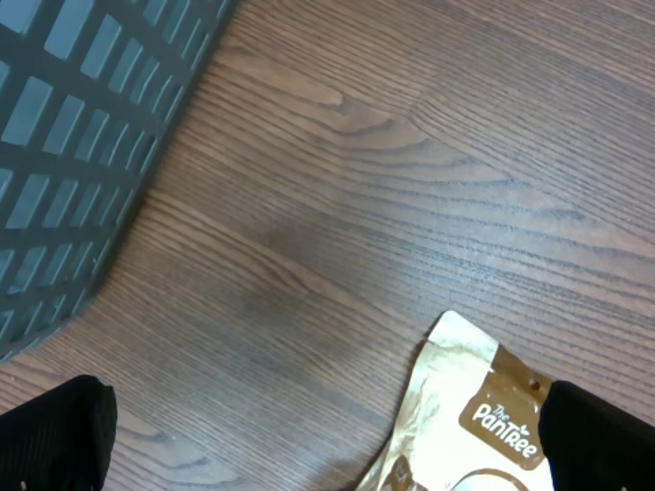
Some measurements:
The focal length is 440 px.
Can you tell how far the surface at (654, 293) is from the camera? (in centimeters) About 30.6 cm
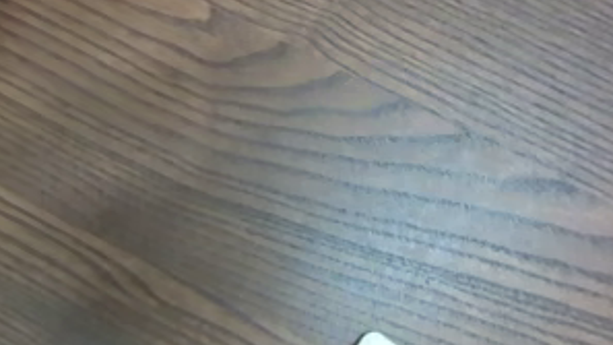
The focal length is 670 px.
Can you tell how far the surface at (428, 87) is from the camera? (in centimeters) About 33.1 cm
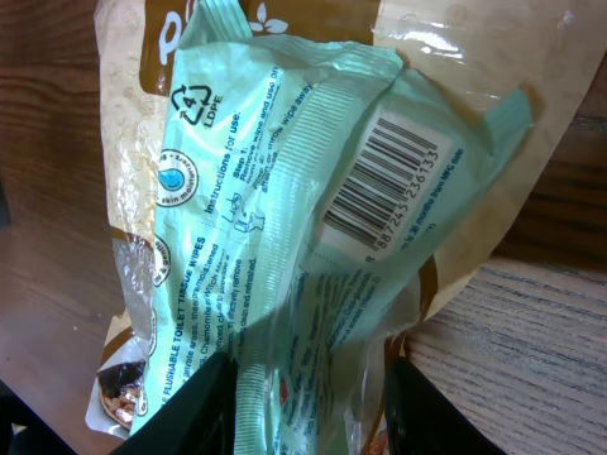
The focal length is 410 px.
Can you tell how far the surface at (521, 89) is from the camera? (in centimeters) About 8.5 cm
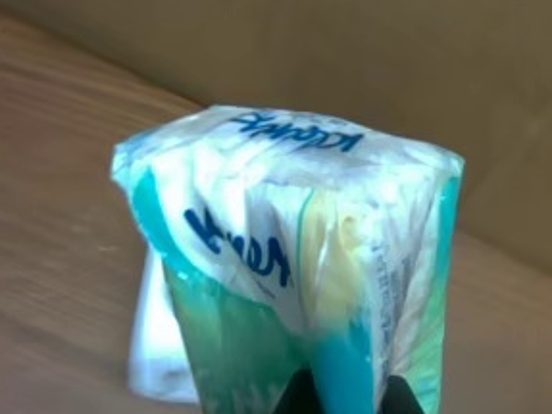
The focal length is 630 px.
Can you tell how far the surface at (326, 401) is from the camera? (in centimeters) About 8.1 cm
